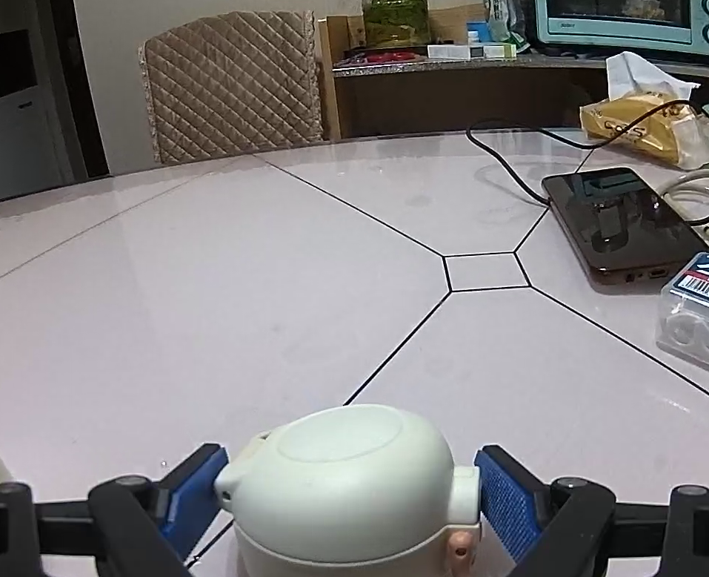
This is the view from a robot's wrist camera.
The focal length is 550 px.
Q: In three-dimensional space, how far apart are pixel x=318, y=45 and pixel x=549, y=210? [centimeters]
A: I get 96.7cm.
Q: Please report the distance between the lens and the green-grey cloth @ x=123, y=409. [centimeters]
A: I can't answer that: there isn't a green-grey cloth in the photo.
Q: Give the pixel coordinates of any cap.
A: x=348, y=492
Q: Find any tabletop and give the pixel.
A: x=273, y=284
